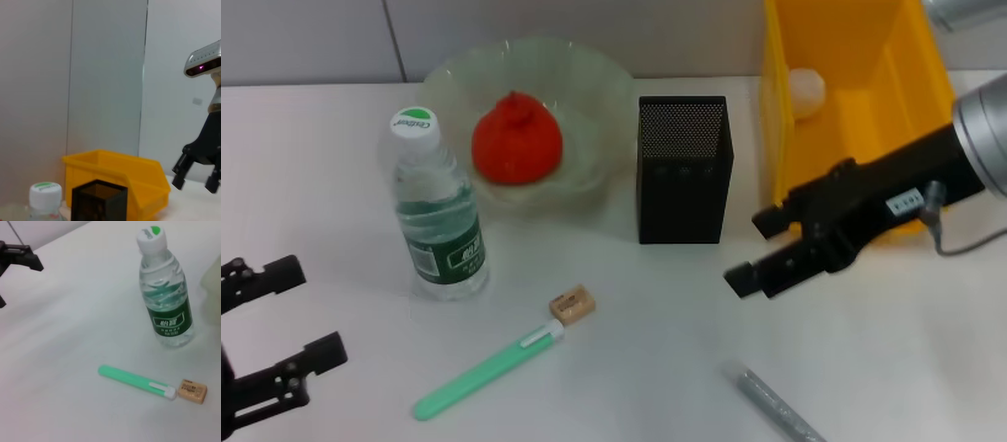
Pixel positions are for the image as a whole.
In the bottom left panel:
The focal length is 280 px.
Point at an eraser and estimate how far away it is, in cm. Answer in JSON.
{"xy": [191, 390], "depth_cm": 35.7}
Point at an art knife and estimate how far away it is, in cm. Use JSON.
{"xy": [133, 382], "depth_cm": 39.2}
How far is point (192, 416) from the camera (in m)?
0.348
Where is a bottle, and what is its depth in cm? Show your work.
Pixel: (165, 312)
Opposite edges: (140, 291), (186, 282)
Apparent size = sqrt((186 - 140)^2 + (291 - 282)^2) = 47 px
Actual size: about 5.8 cm
Distance from the camera = focal length * actual size / apparent size = 280 * 5.8 / 47 = 34.6 cm
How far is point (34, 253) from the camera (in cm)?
74.0
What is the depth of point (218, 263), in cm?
43.5
